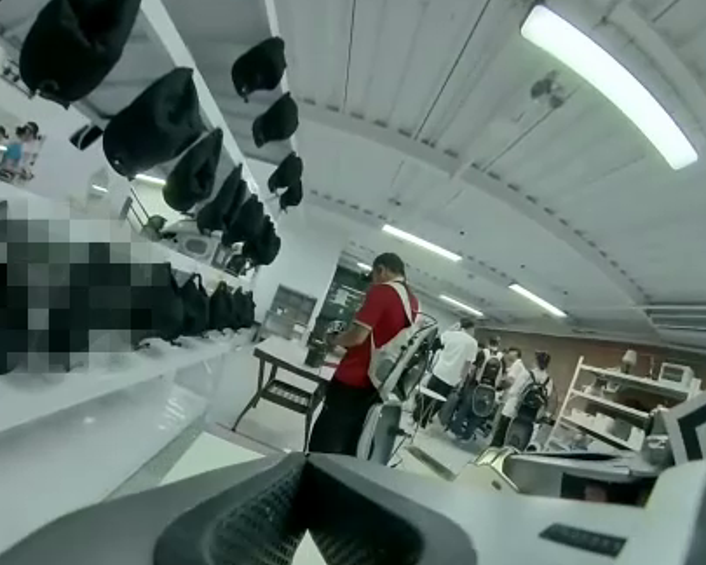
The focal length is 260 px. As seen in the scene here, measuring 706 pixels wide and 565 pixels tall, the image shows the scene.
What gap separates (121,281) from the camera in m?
0.401

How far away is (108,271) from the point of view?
1.231 ft

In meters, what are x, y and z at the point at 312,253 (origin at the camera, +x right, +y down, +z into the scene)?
(-0.766, -0.569, 5.118)

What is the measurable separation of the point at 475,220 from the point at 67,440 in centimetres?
429.3

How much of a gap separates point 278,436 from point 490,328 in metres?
4.899

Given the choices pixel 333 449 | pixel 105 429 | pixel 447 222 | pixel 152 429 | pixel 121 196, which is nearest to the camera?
pixel 105 429

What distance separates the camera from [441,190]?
3.198m

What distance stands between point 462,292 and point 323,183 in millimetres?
3461

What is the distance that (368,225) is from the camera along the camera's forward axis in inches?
181.08

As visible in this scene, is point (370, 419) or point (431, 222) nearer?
point (370, 419)

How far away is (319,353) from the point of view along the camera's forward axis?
1780 millimetres

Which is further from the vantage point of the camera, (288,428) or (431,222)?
(431,222)

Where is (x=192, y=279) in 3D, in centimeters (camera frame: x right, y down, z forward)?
(-54.0, -2.3, 79.7)

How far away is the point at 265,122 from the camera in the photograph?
37.55 inches

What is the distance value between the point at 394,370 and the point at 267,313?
4.104 m

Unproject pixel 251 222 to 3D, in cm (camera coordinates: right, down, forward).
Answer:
(-41.8, -26.5, 106.4)

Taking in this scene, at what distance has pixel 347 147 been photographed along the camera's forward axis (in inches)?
117.59

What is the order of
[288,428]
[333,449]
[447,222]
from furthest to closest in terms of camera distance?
[447,222] → [288,428] → [333,449]

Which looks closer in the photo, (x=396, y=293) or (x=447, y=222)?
(x=396, y=293)

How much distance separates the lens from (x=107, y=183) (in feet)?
8.182

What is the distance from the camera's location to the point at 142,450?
0.773 metres

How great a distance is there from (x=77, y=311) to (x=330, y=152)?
10.958 ft

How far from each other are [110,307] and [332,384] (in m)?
1.187
